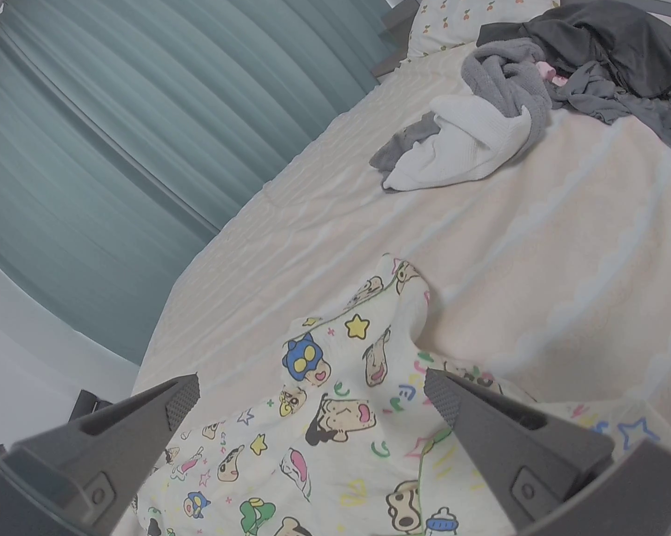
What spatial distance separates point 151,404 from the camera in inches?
2.14

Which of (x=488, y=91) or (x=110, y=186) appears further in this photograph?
(x=110, y=186)

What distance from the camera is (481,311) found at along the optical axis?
6.68 inches

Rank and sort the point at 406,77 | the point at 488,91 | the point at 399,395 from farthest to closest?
the point at 406,77
the point at 488,91
the point at 399,395

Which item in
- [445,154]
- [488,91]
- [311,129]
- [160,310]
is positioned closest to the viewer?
[488,91]

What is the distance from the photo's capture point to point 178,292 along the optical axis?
37.61 inches

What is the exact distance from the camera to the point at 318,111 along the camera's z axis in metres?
1.155

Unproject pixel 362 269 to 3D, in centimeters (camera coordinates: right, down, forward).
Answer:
(3.2, 0.1, 28.9)

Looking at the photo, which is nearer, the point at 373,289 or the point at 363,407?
the point at 363,407

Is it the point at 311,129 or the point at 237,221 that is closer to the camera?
the point at 237,221

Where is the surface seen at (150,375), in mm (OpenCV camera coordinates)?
(-548, 338, 566)

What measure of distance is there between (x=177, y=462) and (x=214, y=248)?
0.848 meters

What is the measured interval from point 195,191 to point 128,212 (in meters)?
0.475

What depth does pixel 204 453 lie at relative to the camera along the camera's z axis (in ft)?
0.805

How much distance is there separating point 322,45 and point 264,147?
65.0 cm

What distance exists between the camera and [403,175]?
304 mm

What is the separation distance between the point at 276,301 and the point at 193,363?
0.838ft

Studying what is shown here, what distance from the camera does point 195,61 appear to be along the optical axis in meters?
0.830

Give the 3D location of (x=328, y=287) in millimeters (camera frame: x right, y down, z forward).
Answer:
(-9, 25, 308)

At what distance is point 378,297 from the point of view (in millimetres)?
232

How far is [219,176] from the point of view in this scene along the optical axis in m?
1.173

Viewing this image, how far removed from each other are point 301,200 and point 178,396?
549mm

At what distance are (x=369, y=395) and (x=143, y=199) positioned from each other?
1.549 m
